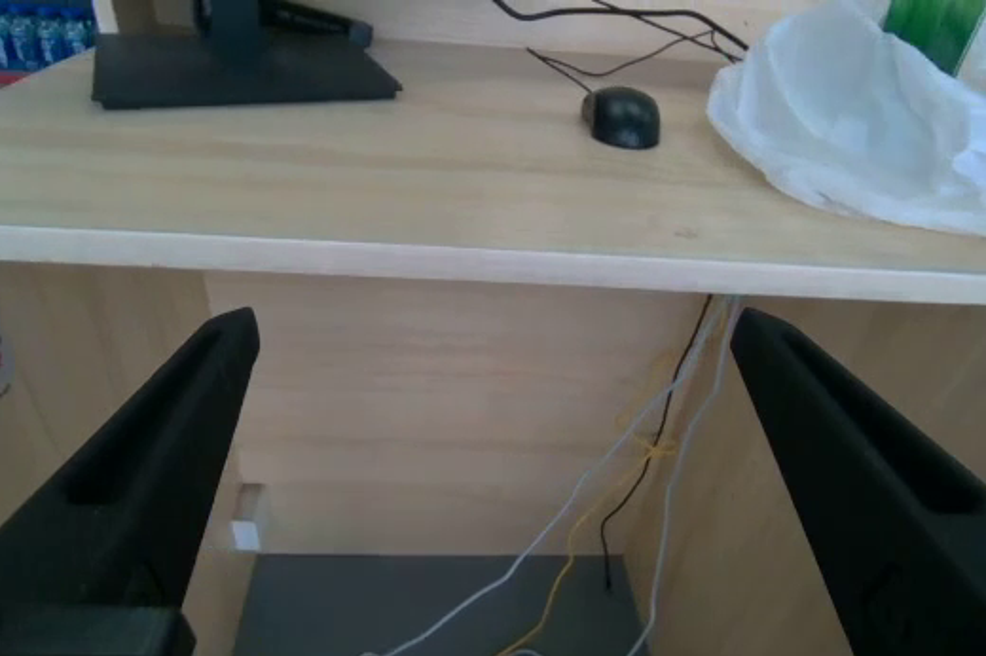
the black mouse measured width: 0.05m
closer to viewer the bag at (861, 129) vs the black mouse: the bag
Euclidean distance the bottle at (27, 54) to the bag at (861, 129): 1.91m
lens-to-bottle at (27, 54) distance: 1.56m
